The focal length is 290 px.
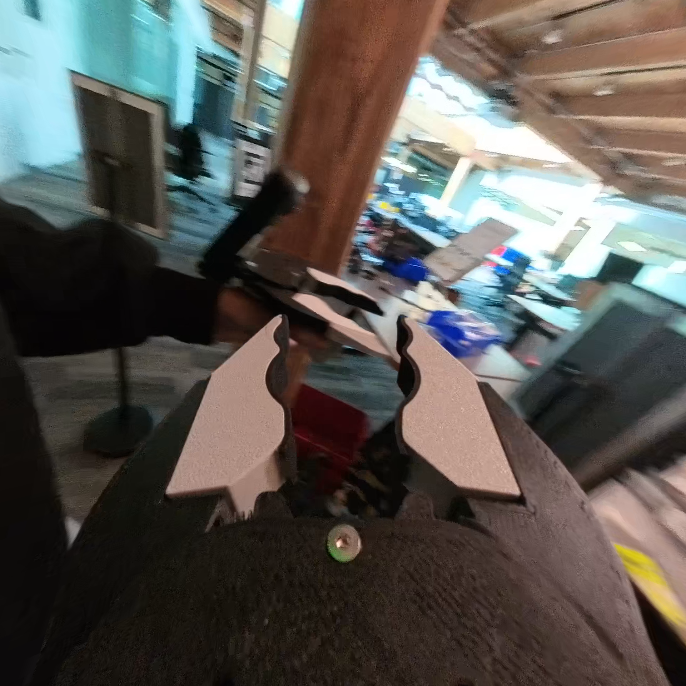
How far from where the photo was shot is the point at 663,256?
496.8cm

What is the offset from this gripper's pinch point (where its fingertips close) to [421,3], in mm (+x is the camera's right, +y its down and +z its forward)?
(111, -468, 256)

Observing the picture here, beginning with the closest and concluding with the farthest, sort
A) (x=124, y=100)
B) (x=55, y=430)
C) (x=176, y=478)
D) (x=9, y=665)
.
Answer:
1. (x=176, y=478)
2. (x=9, y=665)
3. (x=124, y=100)
4. (x=55, y=430)

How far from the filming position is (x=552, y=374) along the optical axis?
1.811 ft

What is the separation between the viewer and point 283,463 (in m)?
0.072

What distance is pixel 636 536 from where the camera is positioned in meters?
0.688

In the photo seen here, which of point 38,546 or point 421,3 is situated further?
point 421,3

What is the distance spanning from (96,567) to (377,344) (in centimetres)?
23.5

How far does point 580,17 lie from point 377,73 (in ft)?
16.697

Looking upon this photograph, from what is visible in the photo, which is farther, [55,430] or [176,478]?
[55,430]

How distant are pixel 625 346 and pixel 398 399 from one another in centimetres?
164.8

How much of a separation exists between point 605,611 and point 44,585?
1.220 ft

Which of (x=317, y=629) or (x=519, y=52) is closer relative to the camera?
(x=317, y=629)

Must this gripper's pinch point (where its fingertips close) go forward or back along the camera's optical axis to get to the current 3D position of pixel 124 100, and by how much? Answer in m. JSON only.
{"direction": "forward", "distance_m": 0.498}

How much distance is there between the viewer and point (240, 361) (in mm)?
99

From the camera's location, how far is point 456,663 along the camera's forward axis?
0.125 feet

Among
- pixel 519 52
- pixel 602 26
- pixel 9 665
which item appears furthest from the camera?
pixel 519 52

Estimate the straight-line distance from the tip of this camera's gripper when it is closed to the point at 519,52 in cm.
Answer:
645.3

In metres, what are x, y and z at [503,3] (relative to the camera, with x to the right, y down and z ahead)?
(1.849, -3.906, 3.307)

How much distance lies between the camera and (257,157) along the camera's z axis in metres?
1.581

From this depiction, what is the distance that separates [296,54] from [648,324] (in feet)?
2.217

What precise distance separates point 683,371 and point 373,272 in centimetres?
146.5

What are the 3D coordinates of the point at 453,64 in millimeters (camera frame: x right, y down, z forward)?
(1710, -4294, 4437)

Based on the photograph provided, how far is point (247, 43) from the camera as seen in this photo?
12.573 ft

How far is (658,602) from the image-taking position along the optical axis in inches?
19.94

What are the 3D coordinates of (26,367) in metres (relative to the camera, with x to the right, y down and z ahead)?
(-1.368, 0.106, 1.243)

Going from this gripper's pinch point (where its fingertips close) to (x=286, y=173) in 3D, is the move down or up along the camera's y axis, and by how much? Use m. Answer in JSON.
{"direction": "up", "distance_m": 0.114}
